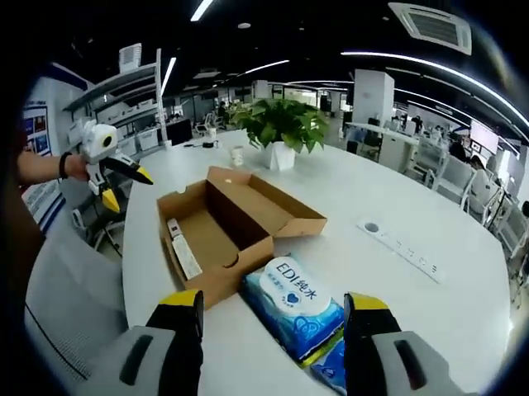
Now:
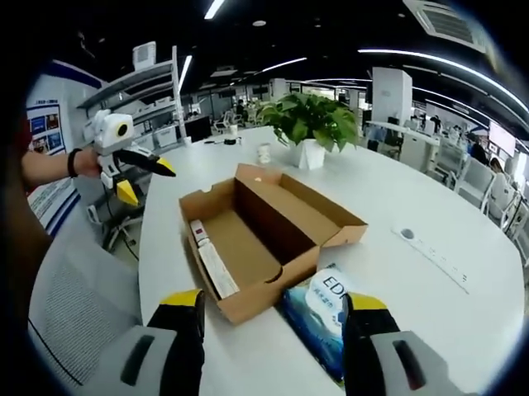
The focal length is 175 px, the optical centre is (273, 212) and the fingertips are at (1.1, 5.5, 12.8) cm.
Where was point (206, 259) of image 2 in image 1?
[178, 251]
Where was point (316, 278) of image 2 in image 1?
[271, 264]
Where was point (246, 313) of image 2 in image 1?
[212, 296]
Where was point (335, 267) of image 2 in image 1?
[290, 256]
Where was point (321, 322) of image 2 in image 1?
[272, 301]
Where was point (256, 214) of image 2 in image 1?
[225, 212]
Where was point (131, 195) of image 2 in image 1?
[114, 203]
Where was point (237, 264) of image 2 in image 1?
[204, 254]
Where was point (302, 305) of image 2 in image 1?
[257, 288]
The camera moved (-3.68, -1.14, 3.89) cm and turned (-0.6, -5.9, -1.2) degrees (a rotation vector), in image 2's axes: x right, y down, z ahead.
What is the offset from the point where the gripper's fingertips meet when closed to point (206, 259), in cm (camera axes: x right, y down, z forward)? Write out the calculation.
Match in image 1: (178, 251)
Lens distortion: noticeable, but triangulation still works here
Without the rotation = (178, 251) rotated by (0.6, 5.9, 1.2) degrees = (200, 246)
Disparity in y = 246 - 259 = -13 px
Pixels from centre = 246 - 212 = 34 px
Depth = (focal length · move down - pixels from centre · move ahead) / disparity = (175 · (-1.14) - 34 · 3.89) / (-13) = (-199.5 - 132.26) / (-13) = -331.76 / (-13) = 25.5 cm
Right of the camera ≈ -10.6 cm
Down from the camera ≈ 7.4 cm
Offset = (right, down, depth) - fingertips = (-10.6, 7.4, 25.5) - (1.1, 5.5, 12.8) = (-11.7, 1.9, 12.7) cm
Is that point where the fingertips would close? no
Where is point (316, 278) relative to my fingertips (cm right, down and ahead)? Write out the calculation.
Match in image 1: (271, 264)
Lens distortion: too large to triangulate
Depth by eye ≈ 21.7 cm
Right of the camera ≈ 5.8 cm
Down from the camera ≈ 8.8 cm
Offset = (right, down, depth) - fingertips = (5.8, 8.8, 21.7) - (1.1, 5.5, 12.8) = (4.7, 3.3, 8.9) cm
Is that point where the fingertips would close? no
